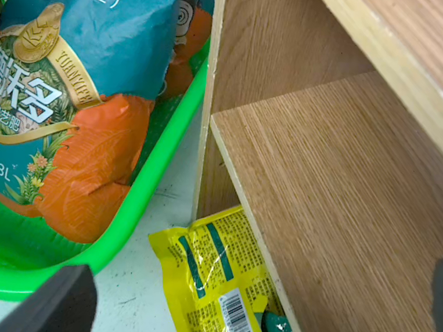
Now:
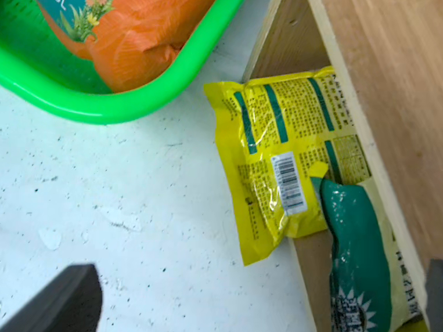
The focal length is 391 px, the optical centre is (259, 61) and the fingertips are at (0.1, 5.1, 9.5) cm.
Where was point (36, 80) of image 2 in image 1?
out of view
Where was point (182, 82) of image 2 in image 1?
[135, 217]
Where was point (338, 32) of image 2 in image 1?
[244, 181]
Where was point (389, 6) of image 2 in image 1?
[287, 148]
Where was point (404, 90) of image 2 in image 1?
[303, 223]
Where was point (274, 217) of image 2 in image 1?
out of view
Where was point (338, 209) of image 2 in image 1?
out of view
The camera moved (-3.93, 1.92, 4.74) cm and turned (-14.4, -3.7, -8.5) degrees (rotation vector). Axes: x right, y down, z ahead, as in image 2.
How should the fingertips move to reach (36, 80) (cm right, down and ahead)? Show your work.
Match in image 1: out of view, so can't triangulate
Estimated depth ≈ 23.4 cm
Right of the camera = (x − centre x) × depth ÷ focal length = (36 − 259) × 23.4 ÷ 391 = -13.3 cm
Down from the camera = (y − centre y) × depth ÷ focal length = (80 − 61) × 23.4 ÷ 391 = 1.1 cm
Offset = (right, down, depth) − fingertips = (-13.3, 1.1, 23.4) − (0.1, 5.1, 9.5) = (-13.4, -4.0, 13.9) cm
Is that point where the fingertips would close? no
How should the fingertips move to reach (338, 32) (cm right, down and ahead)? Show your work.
Match in image 1: (244, 181)
Lens distortion: small
Corrected for the turn = (244, 181) rotated by (14.4, 3.7, 8.5) degrees = (260, 78)
Parallax in x = 260 − 338 = -78 px
Pixels from centre = 260 − 259 = 1 px
Depth = (focal length × move right − pixels from centre × move ahead) ÷ parallax = (391 × (-3.93) − 1 × 4.74) ÷ (-78) = (-1536.63 − 4.74) ÷ (-78) = -1541.37 ÷ (-78) = 19.8 cm
Right of the camera ≈ 4.0 cm
Down from the camera ≈ -1.3 cm
Offset = (right, down, depth) − fingertips = (4.0, -1.3, 19.8) − (0.1, 5.1, 9.5) = (3.9, -6.4, 10.3) cm
Is that point where the fingertips would close? no
